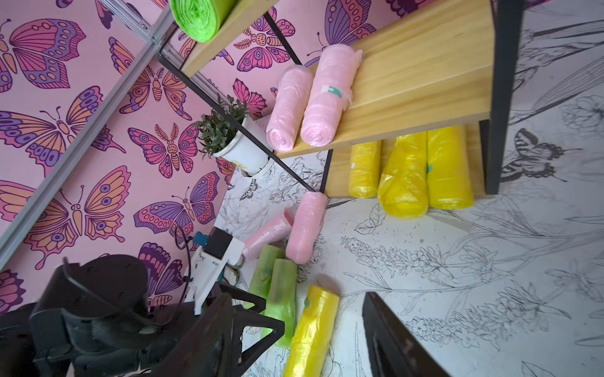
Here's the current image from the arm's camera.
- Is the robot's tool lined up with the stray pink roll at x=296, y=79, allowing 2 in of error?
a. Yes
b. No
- b. No
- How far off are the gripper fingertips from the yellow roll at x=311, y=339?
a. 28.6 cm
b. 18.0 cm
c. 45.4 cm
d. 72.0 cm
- a. 28.6 cm
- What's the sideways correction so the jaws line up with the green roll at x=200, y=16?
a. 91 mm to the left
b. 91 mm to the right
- a. 91 mm to the left
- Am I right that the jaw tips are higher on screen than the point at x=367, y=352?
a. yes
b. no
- a. yes
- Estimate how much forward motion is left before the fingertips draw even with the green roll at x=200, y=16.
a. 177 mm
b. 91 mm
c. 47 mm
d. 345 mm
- a. 177 mm
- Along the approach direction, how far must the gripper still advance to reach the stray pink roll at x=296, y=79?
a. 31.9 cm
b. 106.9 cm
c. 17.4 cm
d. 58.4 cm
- a. 31.9 cm
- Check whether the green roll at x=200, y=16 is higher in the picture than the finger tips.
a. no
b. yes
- b. yes
